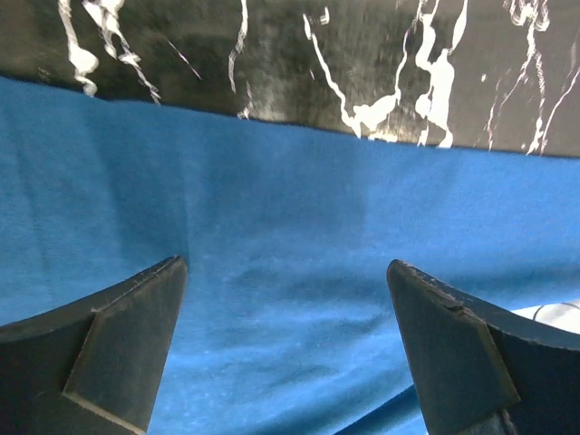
Prompt: Camera distance of the spot at (254, 205)?
Response: 15.4 cm

Prompt: The spot at (533, 345) further away than the spot at (450, 304)? (Y/N)
Response: N

Prompt: I'm trying to figure out how much farther back the spot at (422, 150) is than the spot at (98, 350). Any idea?
Response: 8.2 cm

Prompt: Tell me: the spot at (307, 365) or the spot at (399, 84), which is nearer the camera?
Response: the spot at (399, 84)

Prompt: Estimate, in the real 3D scene, the distance from the spot at (422, 150) to the spot at (533, 345).
Response: 11.8 cm

Prompt: How far does the spot at (450, 304) sit from the spot at (254, 205)?
Response: 8.9 cm

